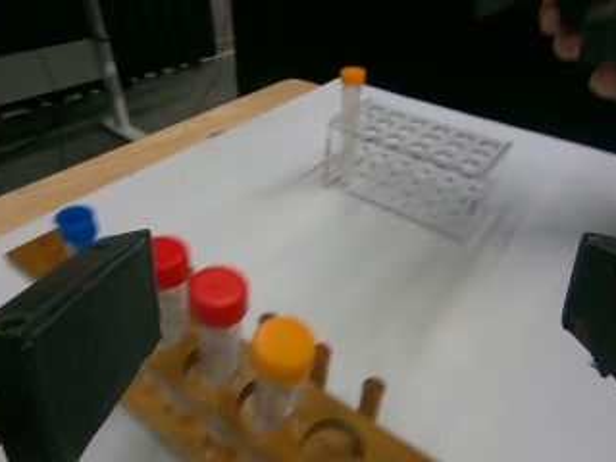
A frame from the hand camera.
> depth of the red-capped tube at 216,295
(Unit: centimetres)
14.3 centimeters
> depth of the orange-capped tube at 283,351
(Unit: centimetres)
13.3 centimeters
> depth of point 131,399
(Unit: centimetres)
23.4 centimeters
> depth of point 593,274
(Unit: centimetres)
7.7 centimeters
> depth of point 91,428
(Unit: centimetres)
6.7 centimeters
